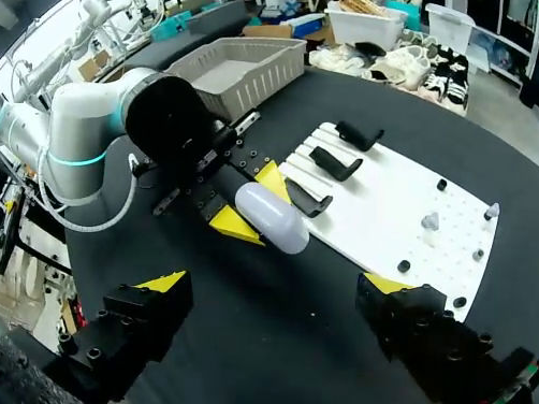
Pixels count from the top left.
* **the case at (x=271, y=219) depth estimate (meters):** 0.127
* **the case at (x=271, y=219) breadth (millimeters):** 23
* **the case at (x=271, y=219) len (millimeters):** 55
